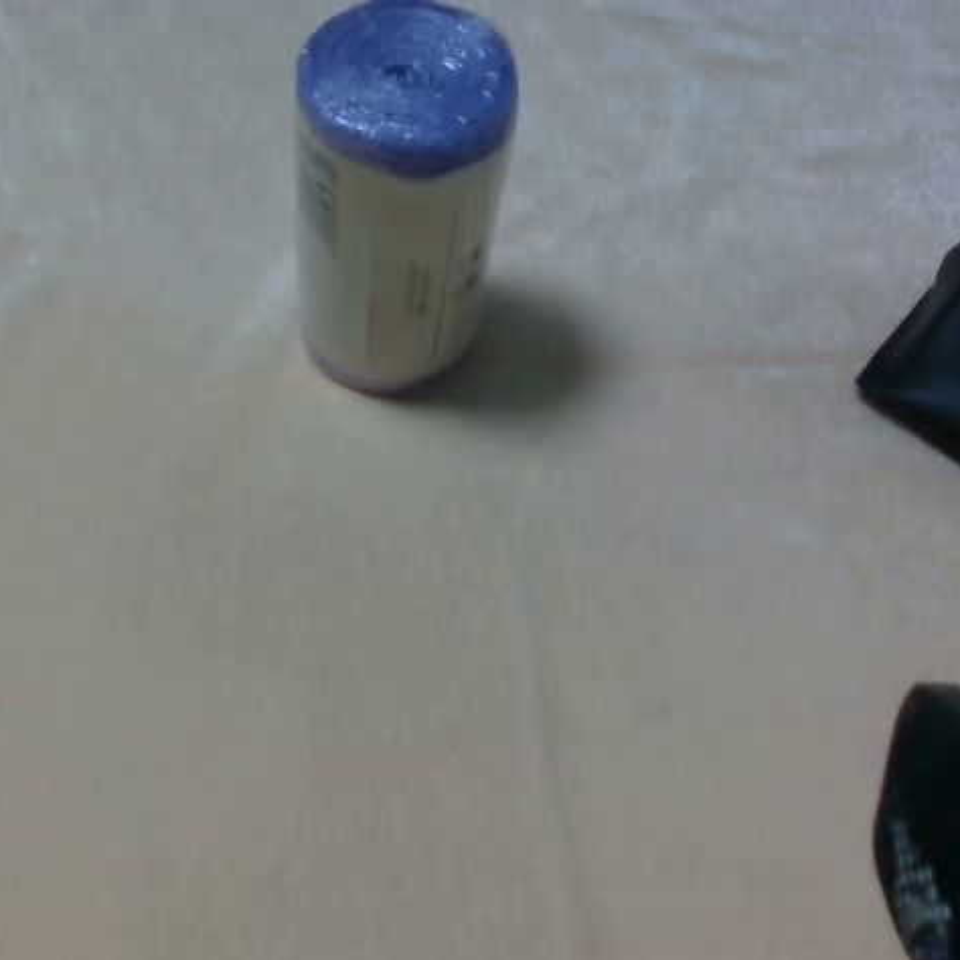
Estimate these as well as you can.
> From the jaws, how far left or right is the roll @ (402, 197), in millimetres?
Estimate: 18 millimetres to the right.
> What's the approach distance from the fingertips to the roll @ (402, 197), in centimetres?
Looks like 23.5 centimetres.
